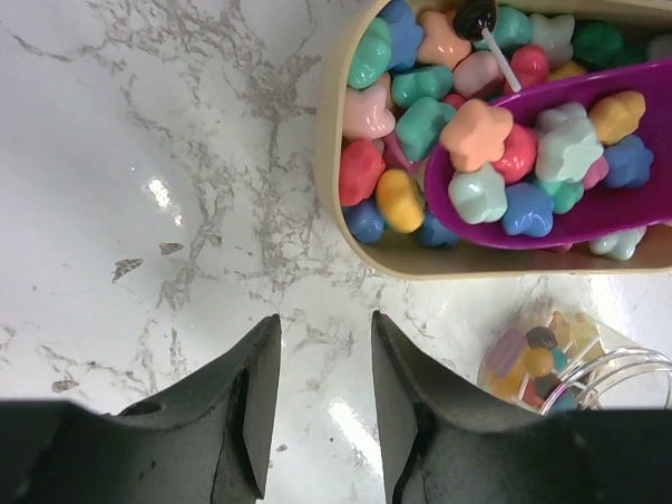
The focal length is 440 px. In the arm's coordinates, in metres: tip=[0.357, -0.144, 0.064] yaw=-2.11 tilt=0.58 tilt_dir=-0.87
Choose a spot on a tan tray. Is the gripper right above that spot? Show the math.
Tan tray: pixel (396, 255)
Spot straight below the gripper: (300, 271)
Offset right in the picture ~ 0.035 m
Offset up in the picture ~ 0.013 m
Picture right, in the arm's axes = (cos(yaw), sin(yaw)) = (cos(-2.11), sin(-2.11)) = (-0.513, -0.858)
Picture up, in the arm's axes = (-sin(yaw), cos(yaw)) = (0.858, -0.513)
Move = offset right * picture right + offset up * picture up = 0.035 * (-0.513, -0.858) + 0.013 * (0.858, -0.513) = (-0.007, -0.037) m
New position = tip + move = (0.357, -0.144) + (-0.007, -0.037) = (0.350, -0.181) m
Distance to move = sqrt((-0.007)**2 + (-0.037)**2) = 0.038 m
Lined up (within 0.02 m)? 0.038 >= 0.02, so no
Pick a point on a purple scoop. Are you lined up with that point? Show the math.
Purple scoop: pixel (606, 211)
Spot straight below the gripper: (300, 271)
Offset right in the picture ~ 0.113 m
Offset up in the picture ~ 0.033 m
Picture right, in the arm's axes = (cos(yaw), sin(yaw)) = (cos(-2.11), sin(-2.11)) = (-0.513, -0.858)
Picture up, in the arm's axes = (-sin(yaw), cos(yaw)) = (0.858, -0.513)
Move = offset right * picture right + offset up * picture up = 0.113 * (-0.513, -0.858) + 0.033 * (0.858, -0.513) = (-0.030, -0.114) m
New position = tip + move = (0.357, -0.144) + (-0.030, -0.114) = (0.327, -0.258) m
Distance to move = sqrt((-0.030)**2 + (-0.114)**2) = 0.118 m
Lined up (within 0.02 m)? 0.118 >= 0.02, so no
